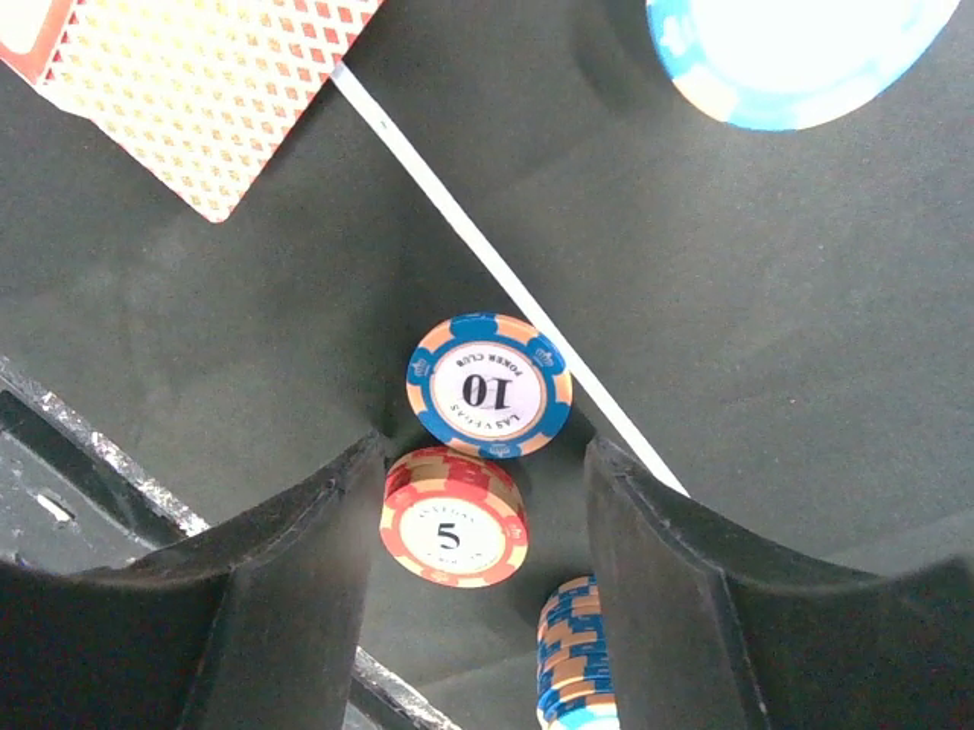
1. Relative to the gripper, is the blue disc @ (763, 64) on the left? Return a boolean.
False
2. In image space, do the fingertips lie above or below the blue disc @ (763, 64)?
Below
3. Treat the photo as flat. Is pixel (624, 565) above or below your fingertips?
Below
